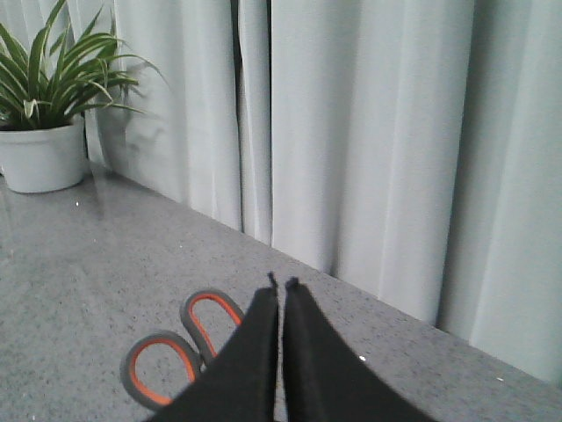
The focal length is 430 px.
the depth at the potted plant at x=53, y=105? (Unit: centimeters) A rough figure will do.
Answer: 85 centimeters
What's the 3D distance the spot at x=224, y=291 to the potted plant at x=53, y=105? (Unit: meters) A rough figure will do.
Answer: 0.56 meters
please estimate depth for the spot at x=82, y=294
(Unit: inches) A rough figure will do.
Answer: 22 inches
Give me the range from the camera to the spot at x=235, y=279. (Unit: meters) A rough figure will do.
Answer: 0.59 meters
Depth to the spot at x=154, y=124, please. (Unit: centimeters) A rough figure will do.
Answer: 83 centimeters
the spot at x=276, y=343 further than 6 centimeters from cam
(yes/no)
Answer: yes
